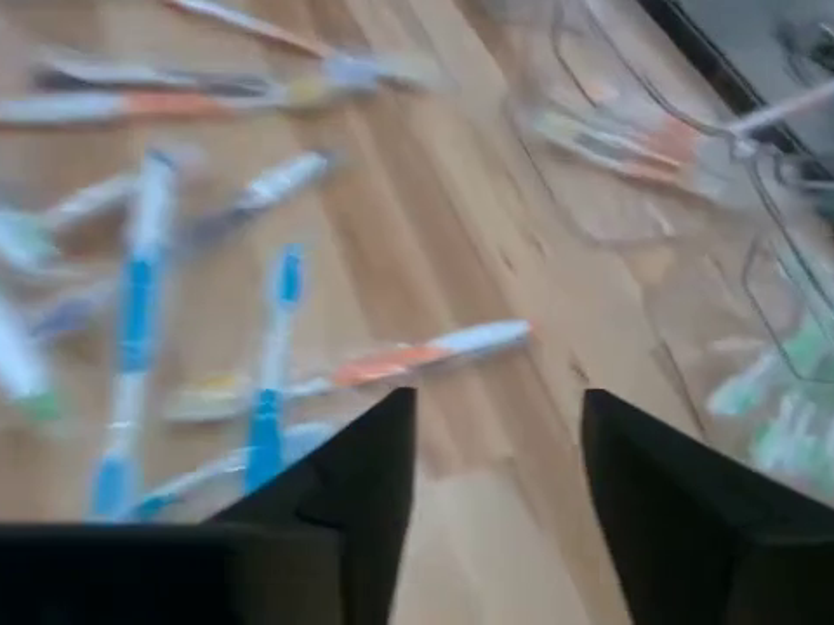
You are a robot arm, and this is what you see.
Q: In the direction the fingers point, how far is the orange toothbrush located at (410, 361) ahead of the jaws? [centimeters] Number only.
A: 15.5
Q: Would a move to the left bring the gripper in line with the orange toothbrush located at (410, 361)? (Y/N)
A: Y
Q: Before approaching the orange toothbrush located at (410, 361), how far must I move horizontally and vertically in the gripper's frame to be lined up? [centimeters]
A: 2.9 left and 6.3 down
